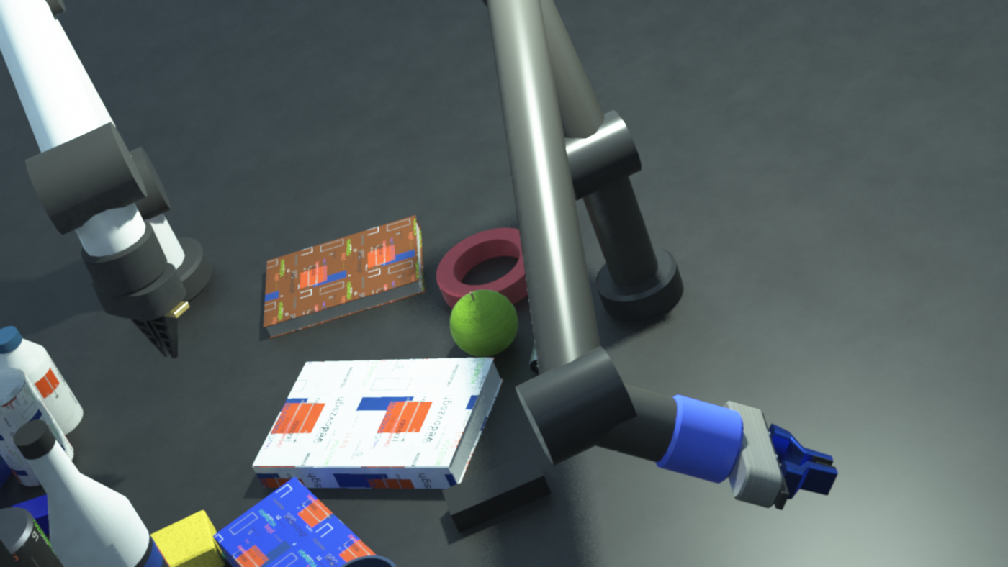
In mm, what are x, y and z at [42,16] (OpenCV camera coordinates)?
(-472, -274, 1868)

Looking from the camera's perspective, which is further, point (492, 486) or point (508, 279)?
point (508, 279)

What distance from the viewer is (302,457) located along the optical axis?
1806 mm

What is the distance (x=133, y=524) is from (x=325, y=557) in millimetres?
193

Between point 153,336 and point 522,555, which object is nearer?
point 522,555

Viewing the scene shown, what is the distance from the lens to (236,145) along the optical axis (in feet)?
7.808

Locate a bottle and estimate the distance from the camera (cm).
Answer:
(85, 509), 154.3 cm

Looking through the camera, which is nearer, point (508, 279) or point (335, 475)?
point (335, 475)

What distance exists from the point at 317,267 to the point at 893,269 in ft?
2.157

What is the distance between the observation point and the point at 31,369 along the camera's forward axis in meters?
1.960

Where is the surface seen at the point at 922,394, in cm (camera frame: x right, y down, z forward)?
(37.9, 10.1, 165.1)

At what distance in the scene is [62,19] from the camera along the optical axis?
2.850m

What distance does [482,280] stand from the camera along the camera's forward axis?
1989mm

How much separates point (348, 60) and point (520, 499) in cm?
94.0

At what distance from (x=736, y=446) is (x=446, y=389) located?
52.3cm

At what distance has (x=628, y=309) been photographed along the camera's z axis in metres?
1.841

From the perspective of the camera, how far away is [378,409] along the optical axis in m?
1.827

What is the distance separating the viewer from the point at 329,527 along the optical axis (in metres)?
1.709
